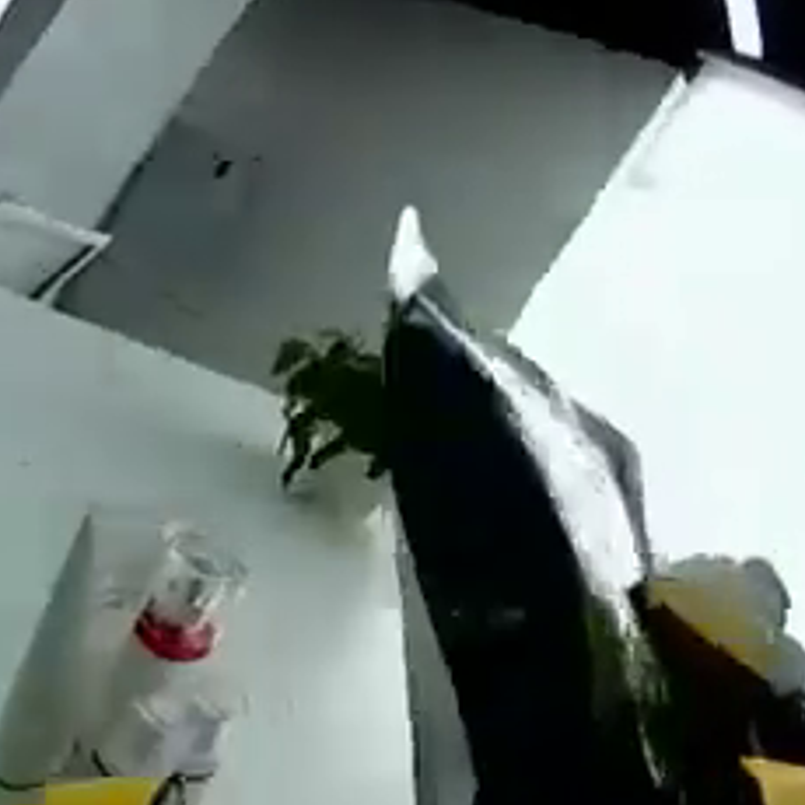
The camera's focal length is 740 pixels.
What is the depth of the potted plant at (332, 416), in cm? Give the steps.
Physical size ≈ 26.6 cm
Opposite edges: (327, 334), (338, 505)
Size in pixels = √((338 - 327)² + (505 - 334)²) = 171 px
Depth = focal length × physical size / size in pixels = 740 × 26.6 / 171 = 115.1 cm
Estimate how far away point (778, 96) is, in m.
2.57
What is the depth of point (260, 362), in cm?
313.7
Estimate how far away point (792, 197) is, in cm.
249.1
